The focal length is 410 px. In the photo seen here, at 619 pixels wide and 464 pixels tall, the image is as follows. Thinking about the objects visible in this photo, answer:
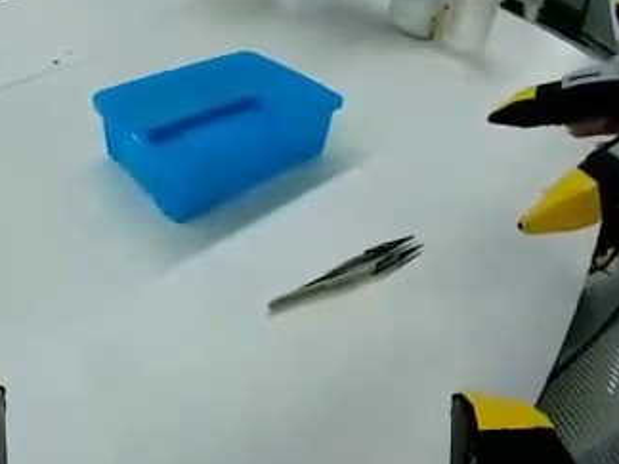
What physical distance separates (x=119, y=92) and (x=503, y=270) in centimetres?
33.3

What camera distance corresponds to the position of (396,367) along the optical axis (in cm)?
22.2

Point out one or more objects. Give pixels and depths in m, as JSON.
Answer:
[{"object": "container", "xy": [230, 165], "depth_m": 0.261}, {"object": "tweezers", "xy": [350, 272], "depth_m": 0.263}]

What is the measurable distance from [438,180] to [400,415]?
0.224 m

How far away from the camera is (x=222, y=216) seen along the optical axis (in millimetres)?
278

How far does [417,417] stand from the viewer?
0.663 feet

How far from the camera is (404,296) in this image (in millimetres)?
259

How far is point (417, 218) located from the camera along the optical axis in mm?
315

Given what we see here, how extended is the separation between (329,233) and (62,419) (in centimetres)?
20.8

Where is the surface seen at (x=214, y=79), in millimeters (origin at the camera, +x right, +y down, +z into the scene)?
(-84, -141, 344)

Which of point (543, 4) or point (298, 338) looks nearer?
point (298, 338)

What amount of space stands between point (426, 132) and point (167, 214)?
0.952ft

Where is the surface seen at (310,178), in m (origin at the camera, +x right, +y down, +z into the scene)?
(0.001, -0.043, 0.325)

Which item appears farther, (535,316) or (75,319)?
(535,316)

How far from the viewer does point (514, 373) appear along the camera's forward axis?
0.754 ft

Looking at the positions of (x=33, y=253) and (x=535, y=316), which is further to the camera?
(x=535, y=316)

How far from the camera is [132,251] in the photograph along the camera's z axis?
0.790 feet

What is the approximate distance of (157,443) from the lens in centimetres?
16.6
